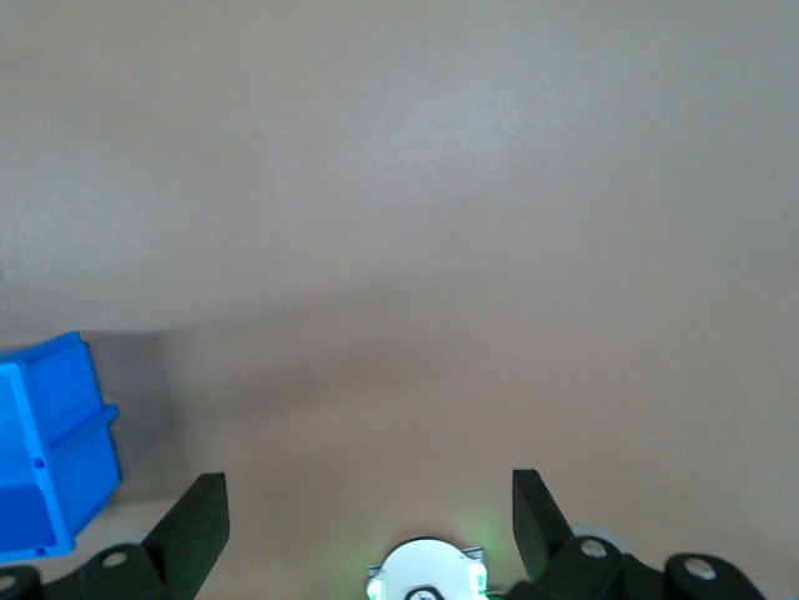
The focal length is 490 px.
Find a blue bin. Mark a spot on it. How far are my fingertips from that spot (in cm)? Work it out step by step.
Where the fingertips would meet: at (370, 478), depth ~ 16.4 cm
Blue bin: at (59, 468), depth ~ 58.6 cm
Forward = object depth - fingertip depth = 58.6 - 16.4 = 42.2 cm
Right of the fingertips ~ -41.0 cm
Down from the fingertips ~ 14.4 cm
Total distance = sqrt(forward**2 + right**2 + down**2) = sqrt(42.2**2 + (-41.0)**2 + 14.4**2) = 60.6 cm
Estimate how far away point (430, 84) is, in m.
0.62
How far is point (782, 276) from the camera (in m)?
0.67
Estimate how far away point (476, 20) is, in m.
0.60
